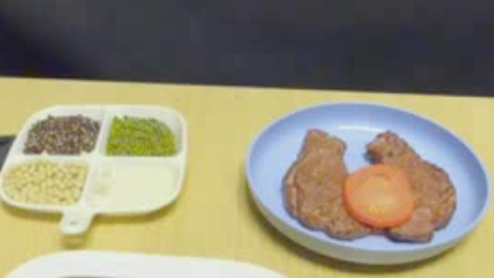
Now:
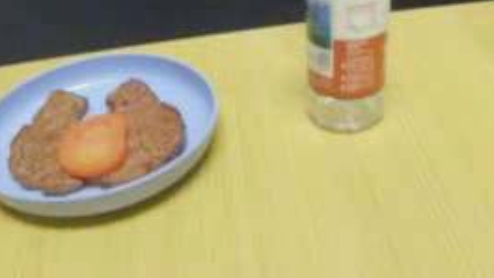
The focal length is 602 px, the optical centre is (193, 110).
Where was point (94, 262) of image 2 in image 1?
out of view
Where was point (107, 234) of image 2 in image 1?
out of view
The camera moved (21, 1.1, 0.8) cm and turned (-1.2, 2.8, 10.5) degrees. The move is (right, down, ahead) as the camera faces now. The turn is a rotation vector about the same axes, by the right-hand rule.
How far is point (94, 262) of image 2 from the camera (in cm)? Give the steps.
Same point in image 1: out of view, so can't triangulate
Depth by eye ≈ 37.5 cm
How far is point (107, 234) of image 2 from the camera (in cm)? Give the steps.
Same point in image 1: out of view, so can't triangulate
Depth by eye ≈ 39.8 cm
